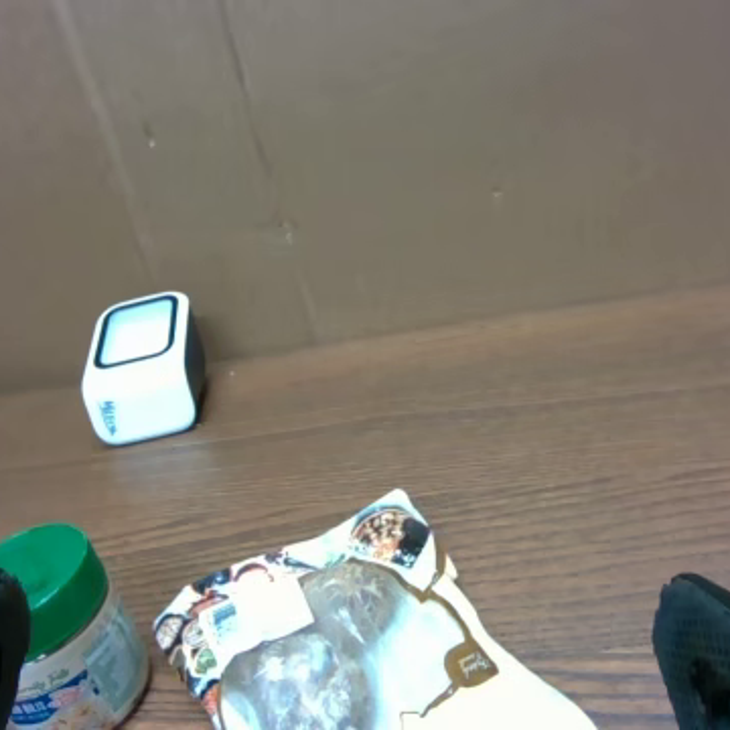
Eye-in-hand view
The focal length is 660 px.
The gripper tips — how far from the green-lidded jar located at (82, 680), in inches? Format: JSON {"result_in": 9.6}
